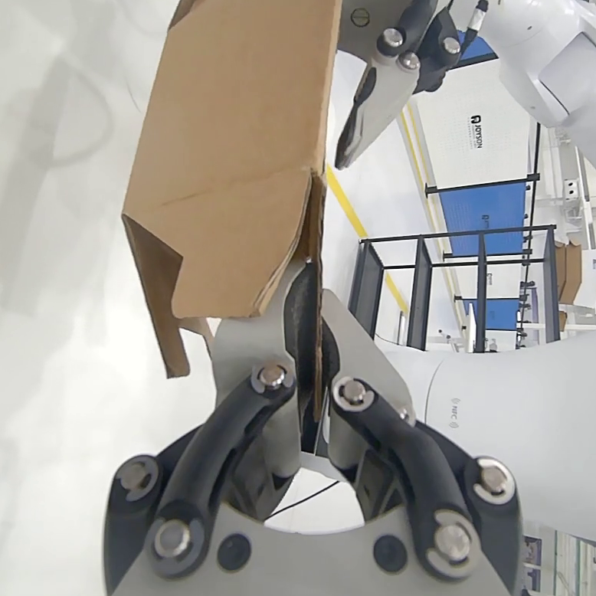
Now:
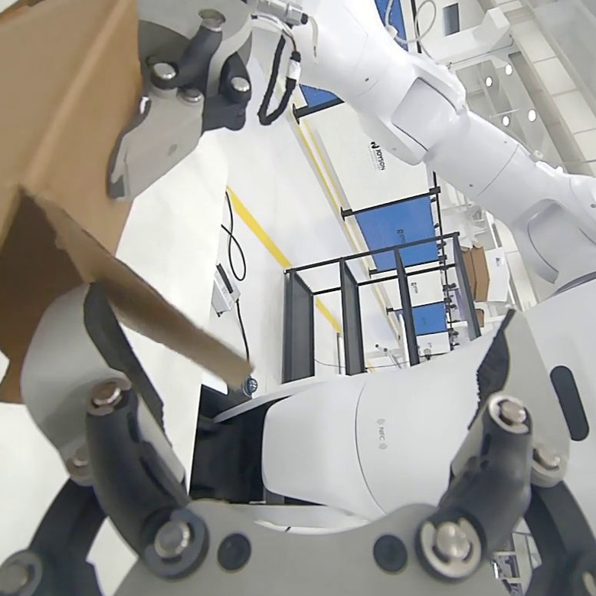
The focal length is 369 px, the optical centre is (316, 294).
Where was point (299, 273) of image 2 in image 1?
[374, 244]
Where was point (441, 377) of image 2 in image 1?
[529, 370]
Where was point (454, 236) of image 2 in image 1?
[550, 229]
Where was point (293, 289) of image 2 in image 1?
[365, 259]
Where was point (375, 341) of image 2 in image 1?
[439, 326]
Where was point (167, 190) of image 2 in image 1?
hidden
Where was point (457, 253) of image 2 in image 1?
[550, 248]
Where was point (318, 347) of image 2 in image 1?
[380, 322]
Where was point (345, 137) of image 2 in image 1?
[443, 109]
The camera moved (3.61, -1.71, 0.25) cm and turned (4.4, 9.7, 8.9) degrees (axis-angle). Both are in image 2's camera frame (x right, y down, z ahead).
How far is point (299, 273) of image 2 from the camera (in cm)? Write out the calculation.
In image 1: (374, 244)
Lens distortion: small
Without the rotation = (374, 244) rotated by (-4.4, -9.7, -8.9) degrees = (305, 270)
Shift in x = 305 - 299 = 6 px, too small to triangulate
Estimated depth ≈ 258.8 cm
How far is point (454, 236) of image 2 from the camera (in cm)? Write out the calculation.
In image 1: (550, 229)
Lens distortion: small
Without the rotation = (550, 229) rotated by (-4.4, -9.7, -8.9) degrees = (459, 235)
Shift in x = 459 - 454 = 5 px, too small to triangulate
Estimated depth ≈ 205.5 cm
